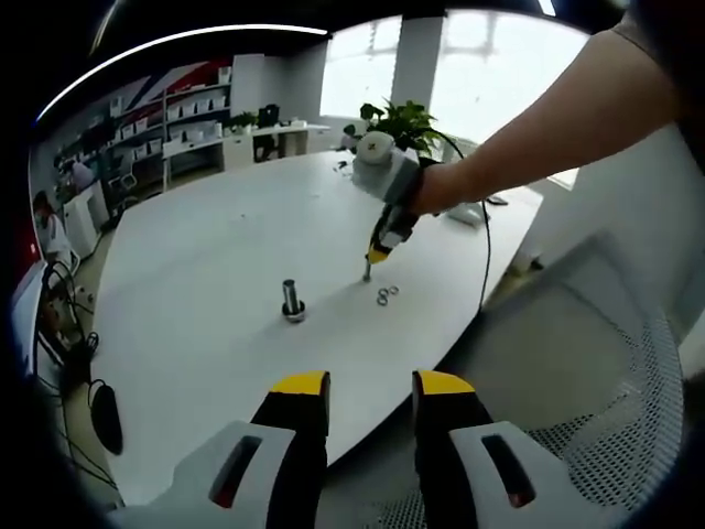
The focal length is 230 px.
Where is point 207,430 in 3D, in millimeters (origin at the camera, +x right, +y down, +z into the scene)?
(-192, 194, 180)

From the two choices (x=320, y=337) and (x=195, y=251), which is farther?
(x=195, y=251)

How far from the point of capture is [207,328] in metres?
0.29

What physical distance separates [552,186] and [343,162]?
205.2 cm

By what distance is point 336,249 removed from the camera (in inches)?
19.41

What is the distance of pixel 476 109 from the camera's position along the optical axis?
2024mm

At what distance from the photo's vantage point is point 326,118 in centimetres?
359.9

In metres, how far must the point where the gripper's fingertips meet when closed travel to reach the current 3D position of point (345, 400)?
0.17

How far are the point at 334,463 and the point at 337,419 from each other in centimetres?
5.7

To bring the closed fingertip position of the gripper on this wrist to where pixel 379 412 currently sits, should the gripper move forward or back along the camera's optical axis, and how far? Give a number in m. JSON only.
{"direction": "forward", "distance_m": 0.119}

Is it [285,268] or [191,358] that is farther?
[285,268]

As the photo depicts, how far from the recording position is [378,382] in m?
0.28

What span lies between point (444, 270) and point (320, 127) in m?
3.35

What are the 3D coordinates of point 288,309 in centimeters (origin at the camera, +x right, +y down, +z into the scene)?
(-11.7, 5.9, 33.0)

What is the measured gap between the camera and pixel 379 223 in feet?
1.19

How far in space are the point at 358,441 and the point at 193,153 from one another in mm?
5410

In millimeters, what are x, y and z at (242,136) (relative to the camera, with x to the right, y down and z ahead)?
(-1549, -1656, 2265)

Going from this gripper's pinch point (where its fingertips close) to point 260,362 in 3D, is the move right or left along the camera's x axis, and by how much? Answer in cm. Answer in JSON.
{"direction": "left", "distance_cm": 14.1}

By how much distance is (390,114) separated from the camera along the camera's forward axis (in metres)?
0.88

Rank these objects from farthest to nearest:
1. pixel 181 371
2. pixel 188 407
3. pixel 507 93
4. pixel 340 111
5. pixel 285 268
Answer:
pixel 340 111 → pixel 507 93 → pixel 285 268 → pixel 181 371 → pixel 188 407

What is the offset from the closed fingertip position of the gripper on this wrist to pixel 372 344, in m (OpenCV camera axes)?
(0.011, 0.057, 0.197)

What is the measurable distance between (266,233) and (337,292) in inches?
10.31

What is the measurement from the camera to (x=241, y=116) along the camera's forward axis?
2.39 m

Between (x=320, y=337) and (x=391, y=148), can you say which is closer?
(x=391, y=148)

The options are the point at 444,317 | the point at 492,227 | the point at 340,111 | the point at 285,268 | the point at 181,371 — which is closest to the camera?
the point at 181,371

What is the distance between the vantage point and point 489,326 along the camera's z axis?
1.202 feet

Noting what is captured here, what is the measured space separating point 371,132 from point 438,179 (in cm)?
9.4
